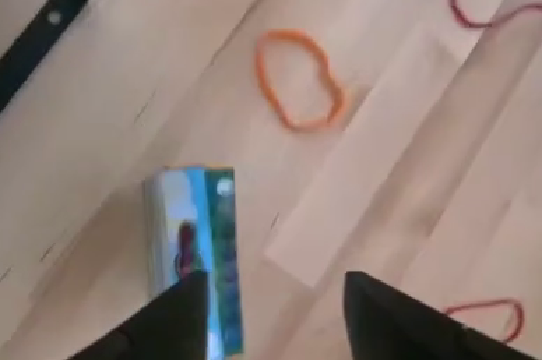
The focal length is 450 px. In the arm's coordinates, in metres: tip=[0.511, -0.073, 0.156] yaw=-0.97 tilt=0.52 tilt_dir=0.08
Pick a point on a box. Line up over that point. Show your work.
Box: pixel (200, 253)
Going straight down, the gripper lands at: (181, 275)
Offset right in the picture ≈ -0.008 m (measured in the arm's xy plane; from this camera angle, the point appears right of the landing spot)
Offset up in the picture ≈ 0.011 m
Picture right, in the arm's axes = (cos(yaw), sin(yaw)) = (cos(-0.97), sin(-0.97)) = (0.565, -0.825)
Picture up, in the arm's axes = (-sin(yaw), cos(yaw)) = (0.825, 0.565)
Move = offset right · picture right + offset up · picture up = -0.008 · (0.565, -0.825) + 0.011 · (0.825, 0.565) = (0.005, 0.013) m
New position = tip + move = (0.511, -0.073) + (0.005, 0.013) = (0.516, -0.060) m
Length of the move = √(0.005² + 0.013²) = 0.014 m
Lined up already (within 0.02 m)? 0.014 < 0.02, so yes
